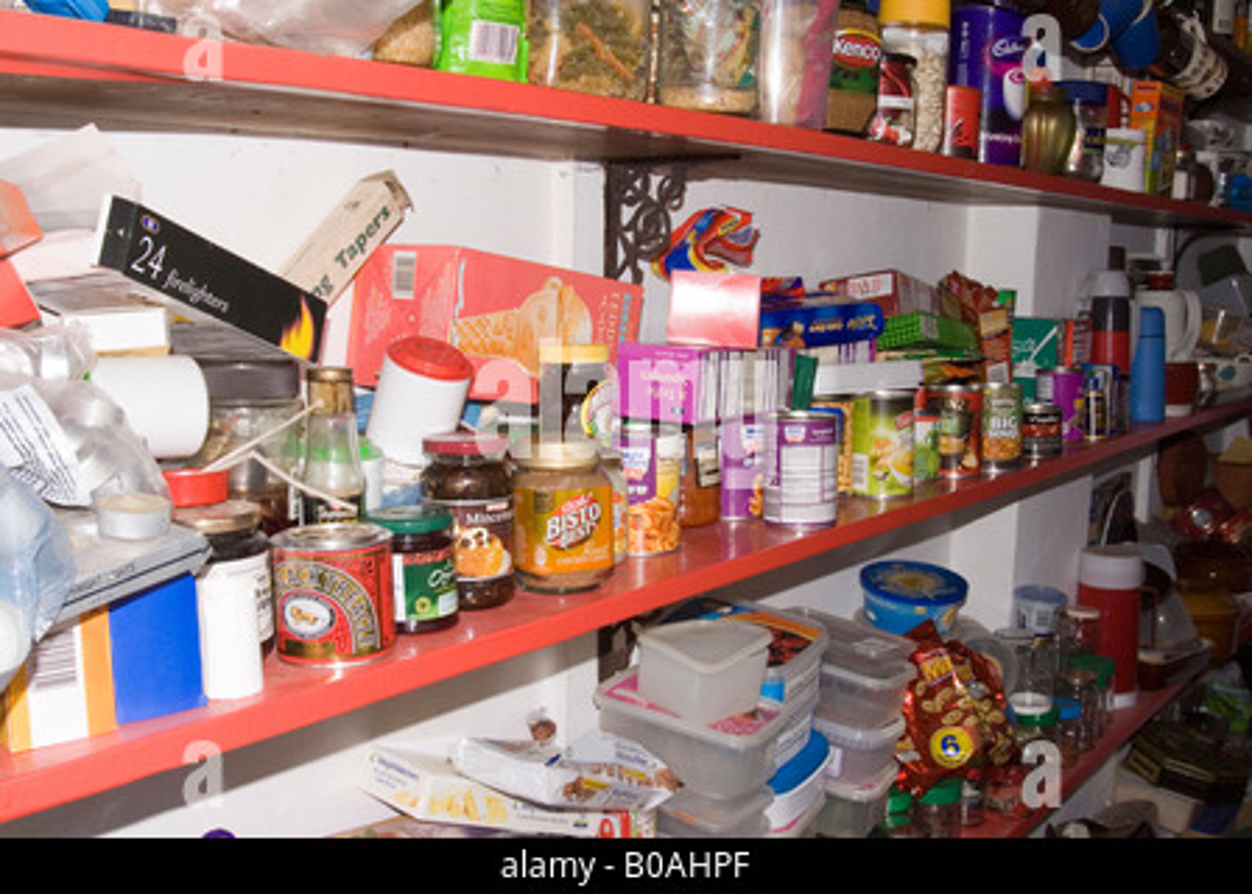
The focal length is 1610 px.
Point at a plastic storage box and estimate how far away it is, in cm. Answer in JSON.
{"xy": [708, 744], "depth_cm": 146.1}
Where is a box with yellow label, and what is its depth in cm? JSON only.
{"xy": [484, 803], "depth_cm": 130.2}
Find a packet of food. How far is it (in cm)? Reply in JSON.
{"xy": [568, 772], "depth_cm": 132.3}
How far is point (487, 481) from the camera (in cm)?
117.4
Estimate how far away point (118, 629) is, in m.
0.99
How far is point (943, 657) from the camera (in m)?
1.73
